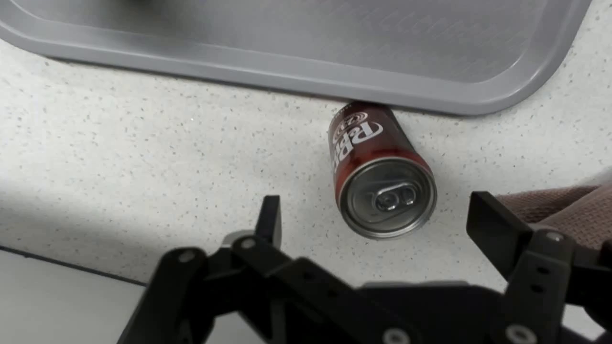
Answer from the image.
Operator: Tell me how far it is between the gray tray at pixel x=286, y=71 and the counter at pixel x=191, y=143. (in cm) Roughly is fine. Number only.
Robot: 10
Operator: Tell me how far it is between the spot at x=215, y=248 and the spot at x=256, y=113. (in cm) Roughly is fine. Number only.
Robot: 15
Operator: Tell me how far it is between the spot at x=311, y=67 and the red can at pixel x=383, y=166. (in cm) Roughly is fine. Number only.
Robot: 11
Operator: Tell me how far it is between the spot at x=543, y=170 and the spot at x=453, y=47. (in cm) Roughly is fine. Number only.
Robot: 14
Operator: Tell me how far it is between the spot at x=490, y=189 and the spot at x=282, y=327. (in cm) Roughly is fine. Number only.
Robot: 27
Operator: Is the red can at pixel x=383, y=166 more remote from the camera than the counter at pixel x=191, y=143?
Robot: no
